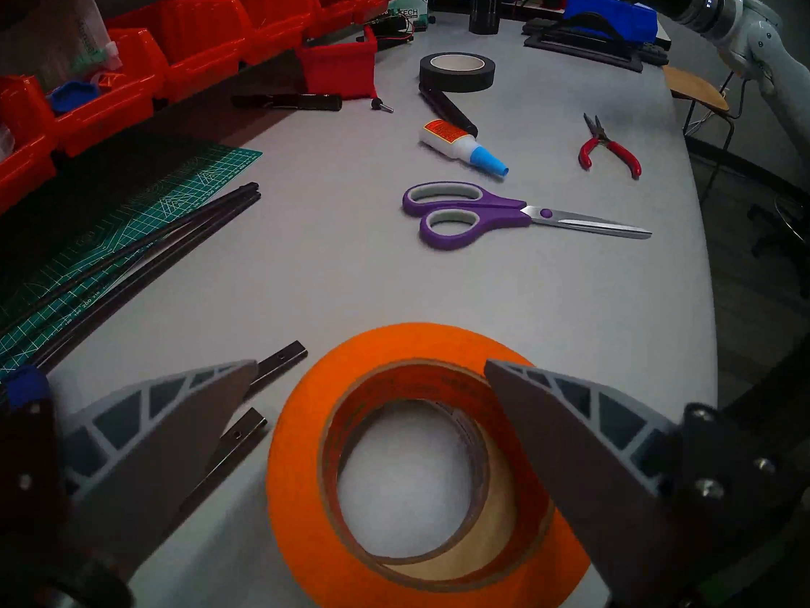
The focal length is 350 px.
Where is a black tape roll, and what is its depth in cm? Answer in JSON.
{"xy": [462, 72], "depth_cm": 46.5}
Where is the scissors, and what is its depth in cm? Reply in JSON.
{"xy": [471, 205], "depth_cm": 28.8}
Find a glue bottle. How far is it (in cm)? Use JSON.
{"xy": [439, 135], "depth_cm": 35.5}
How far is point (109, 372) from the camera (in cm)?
21.2
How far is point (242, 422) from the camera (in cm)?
18.0
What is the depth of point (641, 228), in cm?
27.1
